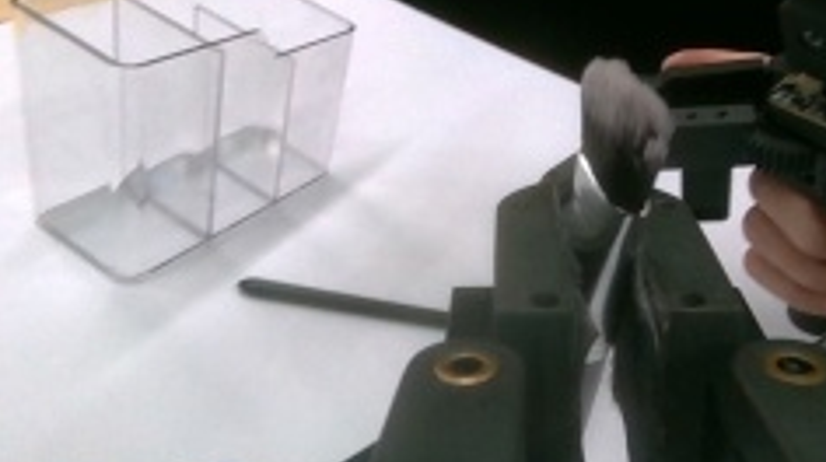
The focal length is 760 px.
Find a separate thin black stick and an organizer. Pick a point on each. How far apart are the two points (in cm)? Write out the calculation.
Separate thin black stick: at (260, 288), depth ≈ 32.0 cm
Organizer: at (183, 57), depth ≈ 26.8 cm
Gap across the image ≈ 8.8 cm
Depth gap = 32.0 − 26.8 = 5.2 cm
Distance = √(gap across the image² + depth gap²) = √(8.8² + 5.2²) = 10.2 cm
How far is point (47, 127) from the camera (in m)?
0.28
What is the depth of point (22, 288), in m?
0.29
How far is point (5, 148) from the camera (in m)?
0.35
